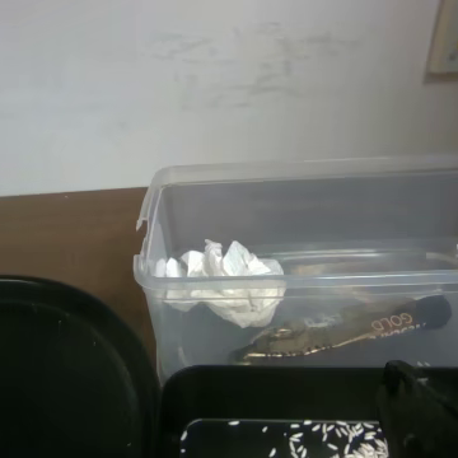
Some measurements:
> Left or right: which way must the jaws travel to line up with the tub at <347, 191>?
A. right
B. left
A.
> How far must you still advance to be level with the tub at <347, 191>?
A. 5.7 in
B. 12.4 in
B.
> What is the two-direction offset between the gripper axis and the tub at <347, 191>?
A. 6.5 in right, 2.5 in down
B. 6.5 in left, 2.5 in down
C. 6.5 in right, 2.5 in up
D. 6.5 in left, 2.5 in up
A.
